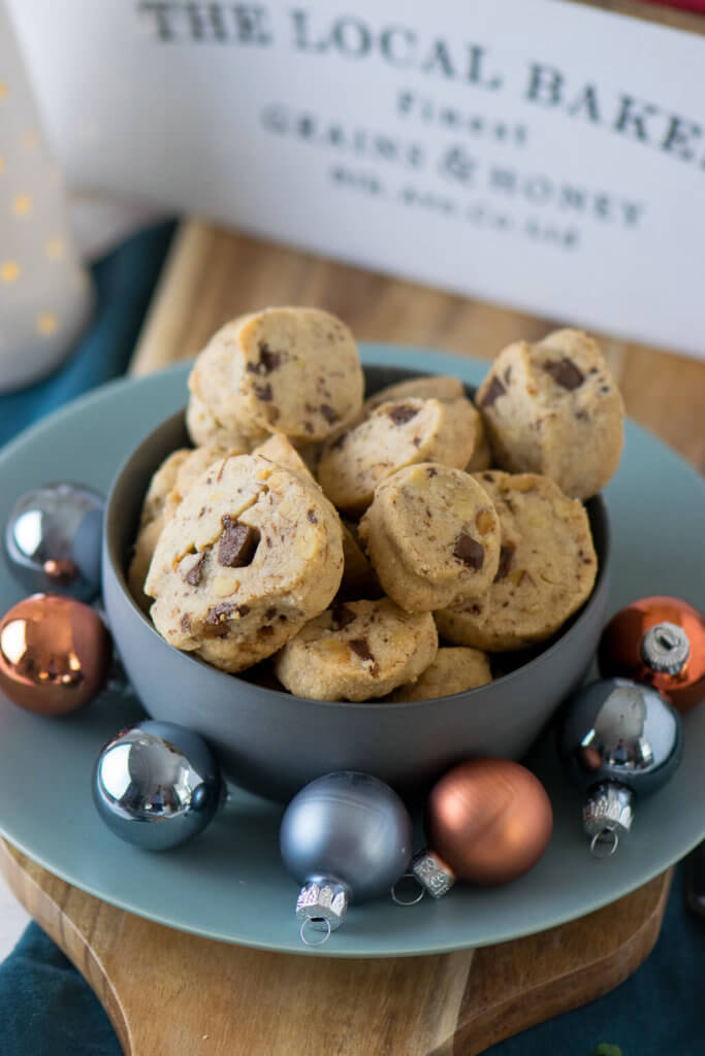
The camera depth at the bowl rim is 40.1 cm.
The real-world distance between the copper christmas ornament @ [483, 826] and the gray ceramic bowl @ [314, 727] is approximately 4.6 cm.
Going straight from the bowl rim @ [344, 704] to the ornament metal cap @ [607, 817] covers 7.2 cm.
The range from the camera to the ornament metal cap @ [607, 817] is 42.2 cm.
The copper christmas ornament @ [483, 826] appears at a camera distance of 41.0 cm.
